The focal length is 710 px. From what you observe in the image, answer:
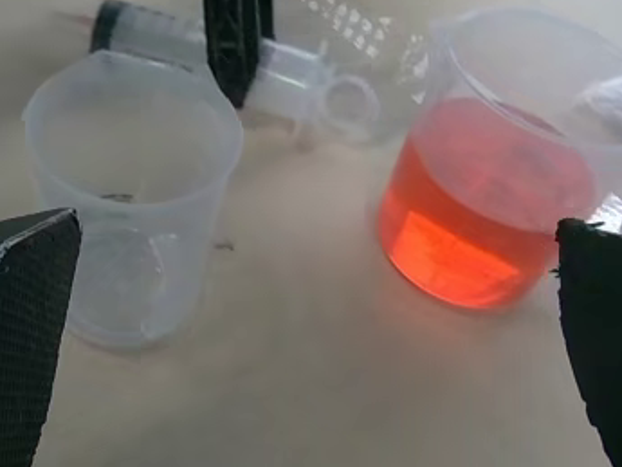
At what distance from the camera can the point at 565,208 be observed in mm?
294

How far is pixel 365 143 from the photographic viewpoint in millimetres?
381

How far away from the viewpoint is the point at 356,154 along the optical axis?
0.374 meters

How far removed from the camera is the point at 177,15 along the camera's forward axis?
0.416m

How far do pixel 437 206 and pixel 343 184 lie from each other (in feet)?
0.219

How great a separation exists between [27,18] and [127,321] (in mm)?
206

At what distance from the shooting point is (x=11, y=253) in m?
0.075

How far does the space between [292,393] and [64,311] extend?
192 millimetres

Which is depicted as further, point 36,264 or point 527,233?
point 527,233

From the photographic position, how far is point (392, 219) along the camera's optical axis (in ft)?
1.069

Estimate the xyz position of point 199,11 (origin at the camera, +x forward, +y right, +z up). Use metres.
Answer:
(0.422, -0.068, 0.134)

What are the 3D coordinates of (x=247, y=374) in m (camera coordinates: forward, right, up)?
(0.278, -0.025, -0.054)

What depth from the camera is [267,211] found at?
33.6 centimetres

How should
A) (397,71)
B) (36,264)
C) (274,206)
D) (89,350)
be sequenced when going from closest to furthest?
(36,264), (89,350), (274,206), (397,71)

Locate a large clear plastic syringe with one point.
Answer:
(289, 78)

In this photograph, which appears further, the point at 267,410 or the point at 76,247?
the point at 267,410

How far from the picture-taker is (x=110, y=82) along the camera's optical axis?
0.839 feet

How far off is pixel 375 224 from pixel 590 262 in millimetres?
250
